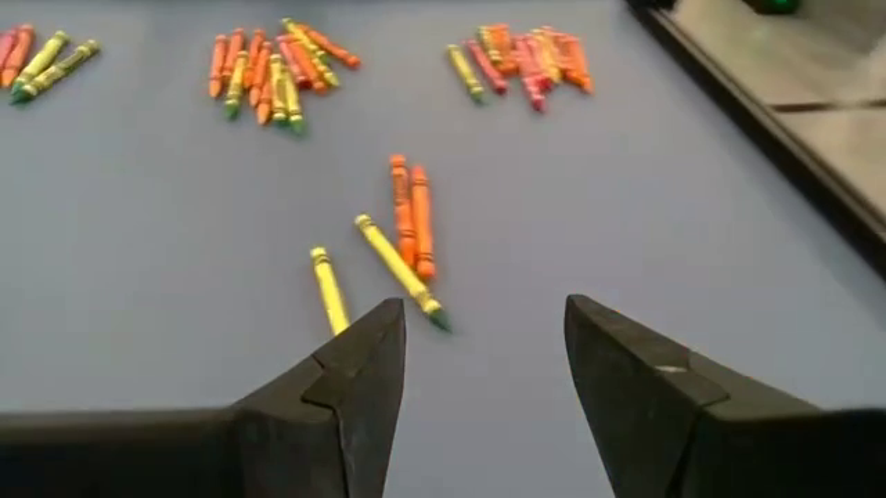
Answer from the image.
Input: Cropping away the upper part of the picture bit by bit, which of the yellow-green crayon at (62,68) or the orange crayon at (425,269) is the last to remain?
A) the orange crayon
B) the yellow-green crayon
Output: A
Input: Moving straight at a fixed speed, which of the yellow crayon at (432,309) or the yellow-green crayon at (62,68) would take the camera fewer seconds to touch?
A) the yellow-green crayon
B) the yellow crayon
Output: B
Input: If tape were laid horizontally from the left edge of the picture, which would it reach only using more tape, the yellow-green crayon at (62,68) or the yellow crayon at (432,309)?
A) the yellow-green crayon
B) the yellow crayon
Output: B
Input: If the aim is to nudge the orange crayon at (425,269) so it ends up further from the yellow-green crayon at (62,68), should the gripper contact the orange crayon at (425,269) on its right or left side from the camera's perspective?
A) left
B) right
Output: A
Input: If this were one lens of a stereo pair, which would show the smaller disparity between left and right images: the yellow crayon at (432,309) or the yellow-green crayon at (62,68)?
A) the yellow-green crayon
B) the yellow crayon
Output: A
